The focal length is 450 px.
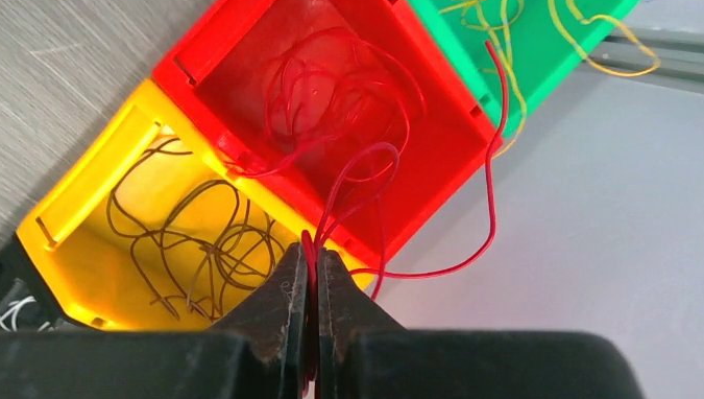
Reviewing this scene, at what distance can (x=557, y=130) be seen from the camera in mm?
401

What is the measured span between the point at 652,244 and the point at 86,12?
0.370 meters

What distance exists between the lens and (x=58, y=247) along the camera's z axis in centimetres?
25.1

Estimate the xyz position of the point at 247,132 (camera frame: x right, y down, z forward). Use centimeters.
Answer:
(-6.5, -4.2, 27.7)

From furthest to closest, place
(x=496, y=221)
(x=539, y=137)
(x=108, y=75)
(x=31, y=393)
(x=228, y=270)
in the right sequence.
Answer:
(x=539, y=137) > (x=496, y=221) > (x=228, y=270) > (x=108, y=75) > (x=31, y=393)

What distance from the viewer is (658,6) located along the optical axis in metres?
0.363

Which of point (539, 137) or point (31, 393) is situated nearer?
point (31, 393)

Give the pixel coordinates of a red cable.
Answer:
(487, 160)

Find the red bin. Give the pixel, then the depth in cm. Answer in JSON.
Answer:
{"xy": [212, 45], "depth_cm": 23.8}

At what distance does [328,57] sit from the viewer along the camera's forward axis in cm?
30.7

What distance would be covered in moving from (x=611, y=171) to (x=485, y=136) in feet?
0.410

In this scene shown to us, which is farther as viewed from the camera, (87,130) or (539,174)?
(539,174)

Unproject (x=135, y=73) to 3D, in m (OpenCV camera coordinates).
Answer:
(-0.133, -0.077, 0.268)

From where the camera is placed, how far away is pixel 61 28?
0.799ft

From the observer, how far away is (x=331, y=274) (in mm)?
113

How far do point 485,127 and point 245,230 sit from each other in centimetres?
18.2

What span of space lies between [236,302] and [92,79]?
18.8 cm

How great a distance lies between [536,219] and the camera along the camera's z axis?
1.164ft

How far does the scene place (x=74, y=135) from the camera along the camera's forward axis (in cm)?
26.8
